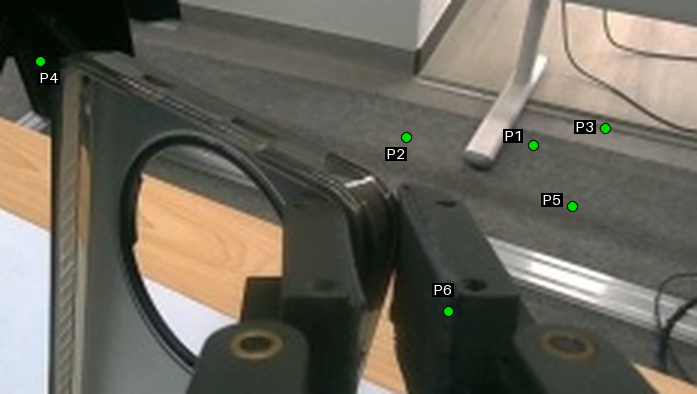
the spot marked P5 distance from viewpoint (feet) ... 4.7
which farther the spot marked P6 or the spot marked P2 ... spot marked P2
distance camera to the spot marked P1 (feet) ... 5.2
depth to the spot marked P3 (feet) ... 5.4
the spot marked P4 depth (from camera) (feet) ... 5.1
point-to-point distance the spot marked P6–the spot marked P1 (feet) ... 5.2
